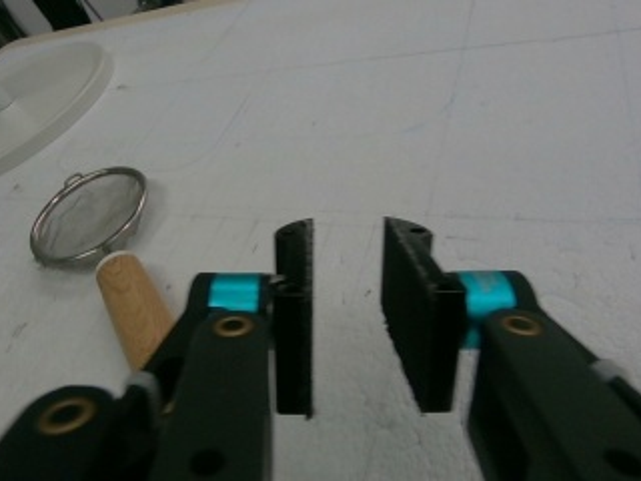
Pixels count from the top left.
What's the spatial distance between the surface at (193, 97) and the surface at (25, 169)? 142 mm
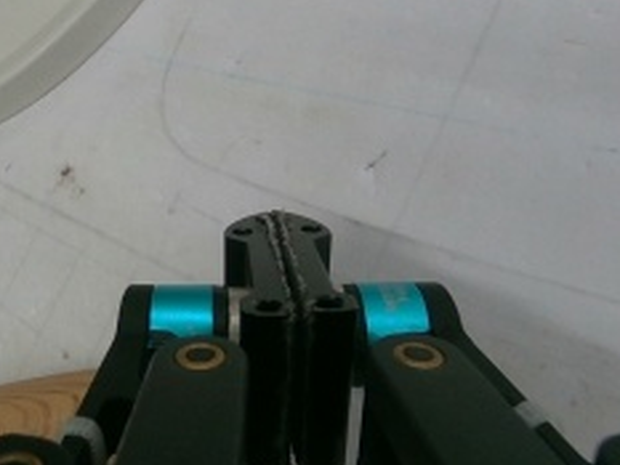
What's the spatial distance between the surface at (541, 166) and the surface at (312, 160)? 43 mm
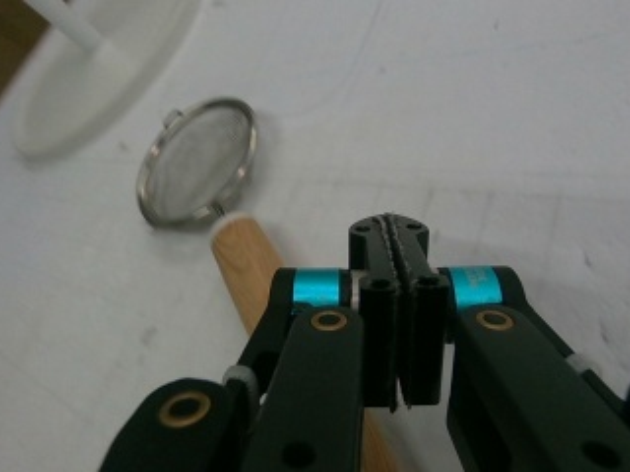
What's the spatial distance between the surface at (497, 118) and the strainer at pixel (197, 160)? 148 mm
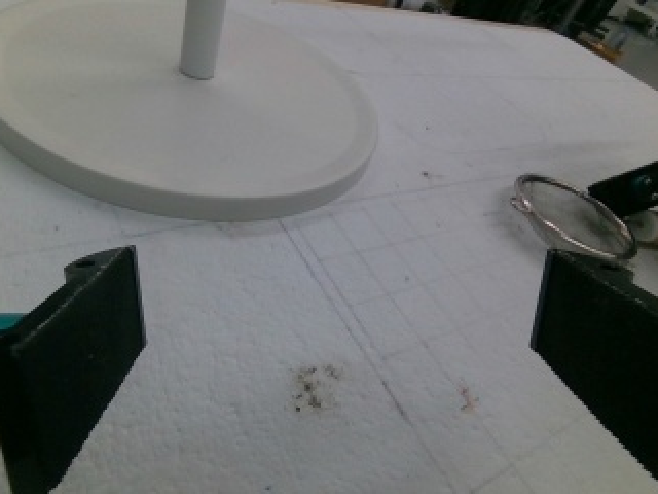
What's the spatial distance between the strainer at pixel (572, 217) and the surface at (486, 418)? 169 mm
